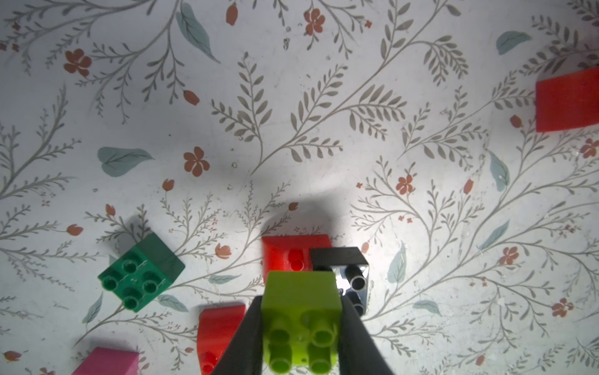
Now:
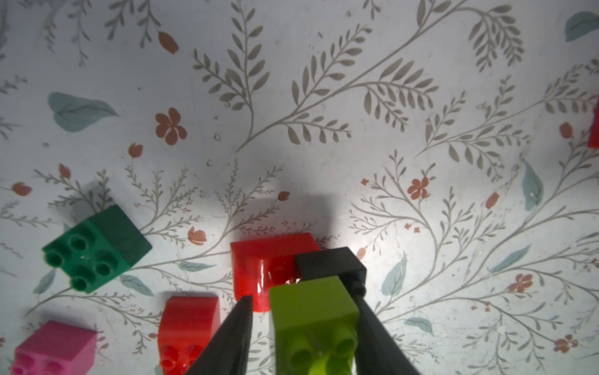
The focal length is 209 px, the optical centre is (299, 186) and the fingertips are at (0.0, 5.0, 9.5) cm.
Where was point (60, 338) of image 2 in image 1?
[105, 363]
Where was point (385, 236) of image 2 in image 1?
[383, 229]
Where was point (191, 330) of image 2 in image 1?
[226, 336]
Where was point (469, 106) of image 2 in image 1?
[434, 113]
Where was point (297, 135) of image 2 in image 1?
[299, 154]
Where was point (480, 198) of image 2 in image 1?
[458, 186]
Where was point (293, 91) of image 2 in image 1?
[292, 120]
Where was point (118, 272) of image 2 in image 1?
[161, 290]
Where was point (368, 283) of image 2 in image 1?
[374, 273]
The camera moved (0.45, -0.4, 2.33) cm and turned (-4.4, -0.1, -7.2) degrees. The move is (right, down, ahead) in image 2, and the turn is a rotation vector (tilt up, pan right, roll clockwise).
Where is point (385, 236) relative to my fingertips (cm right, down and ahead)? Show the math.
Same point in image 1: (383, 229)
Lens distortion: small
Without the rotation = (383, 229) rotated by (4.4, 0.1, 7.2) degrees = (377, 223)
Disparity in y = 223 - 236 = -13 px
Pixels from centre = 223 - 186 = 37 px
Depth = (focal length * move down - pixels from centre * move ahead) / disparity = (209 * (-0.4) - 37 * 2.33) / (-13) = (-83.6 - 86.21) / (-13) = -169.81 / (-13) = 13.1 cm
Right of the camera ~ 5.4 cm
Down from the camera ~ 2.9 cm
Offset = (right, down, depth) - fingertips = (5.4, 2.9, 13.1) - (0.0, 5.0, 9.5) = (5.4, -2.1, 3.6) cm
Between the fingers? no
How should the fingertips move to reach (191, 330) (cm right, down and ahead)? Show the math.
Same point in image 1: (226, 336)
Lens distortion: small
Without the rotation = (226, 336) rotated by (4.4, 0.1, 7.2) degrees = (214, 303)
Disparity in y = 303 - 330 = -27 px
Pixels from centre = 303 - 186 = 117 px
Depth = (focal length * move down - pixels from centre * move ahead) / disparity = (209 * (-0.4) - 117 * 2.33) / (-27) = (-83.6 - 272.61) / (-27) = -356.21 / (-27) = 13.2 cm
Right of the camera ~ -6.8 cm
Down from the camera ~ 8.5 cm
Offset = (right, down, depth) - fingertips = (-6.8, 8.5, 13.2) - (0.0, 5.0, 9.5) = (-6.8, 3.5, 3.7) cm
Between the fingers? no
